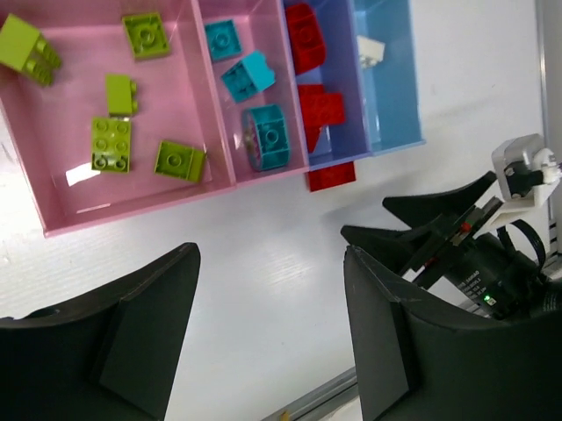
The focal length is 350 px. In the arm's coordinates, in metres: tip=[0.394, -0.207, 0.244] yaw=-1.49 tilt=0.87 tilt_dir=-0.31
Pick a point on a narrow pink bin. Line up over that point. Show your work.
Narrow pink bin: at (264, 22)
Where the gripper would land: (185, 210)
Offset right in the picture ≈ 0.070 m
Offset up in the picture ≈ 0.181 m
Picture right, in the arm's axes = (cos(yaw), sin(yaw)) = (cos(-1.49), sin(-1.49)) = (0.081, -0.997)
Picture up, in the arm's axes = (-sin(yaw), cos(yaw)) = (0.997, 0.081)
Move = offset right × picture right + offset up × picture up = 0.070 × (0.081, -0.997) + 0.181 × (0.997, 0.081) = (0.186, -0.055) m
Goal = tip + move = (0.394, -0.207) + (0.186, -0.055) = (0.580, -0.262) m
Length of the move = √(0.186² + (-0.055)²) = 0.194 m
Lined up before the move (within 0.02 m)? 0.194 ≥ 0.02, so no
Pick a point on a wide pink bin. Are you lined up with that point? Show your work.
Wide pink bin: at (62, 149)
Where the gripper would land: (185, 210)
Offset right in the picture ≈ -0.107 m
Offset up in the picture ≈ 0.058 m
Picture right, in the arm's axes = (cos(yaw), sin(yaw)) = (cos(-1.49), sin(-1.49)) = (0.081, -0.997)
Picture up, in the arm's axes = (-sin(yaw), cos(yaw)) = (0.997, 0.081)
Move = offset right × picture right + offset up × picture up = -0.107 × (0.081, -0.997) + 0.058 × (0.997, 0.081) = (0.049, 0.111) m
Goal = tip + move = (0.394, -0.207) + (0.049, 0.111) = (0.443, -0.096) m
Length of the move = √(0.049² + 0.111²) = 0.121 m
Lined up (within 0.02 m)? 0.121 ≥ 0.02, so no
